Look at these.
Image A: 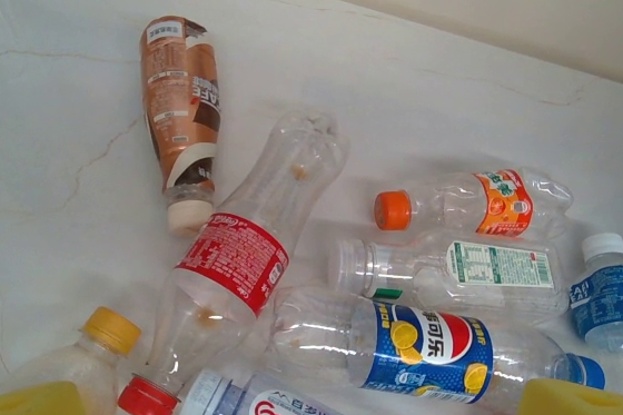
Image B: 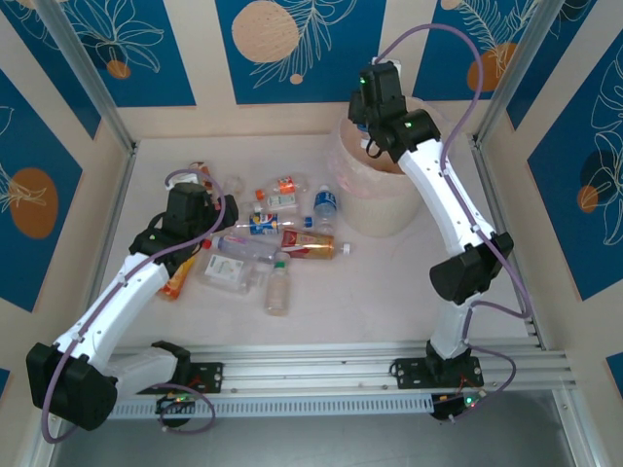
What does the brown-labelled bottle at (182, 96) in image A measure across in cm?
5.0
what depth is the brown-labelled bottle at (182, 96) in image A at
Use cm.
31.2
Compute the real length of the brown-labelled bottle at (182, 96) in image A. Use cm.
16.7
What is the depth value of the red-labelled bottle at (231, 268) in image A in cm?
25.7
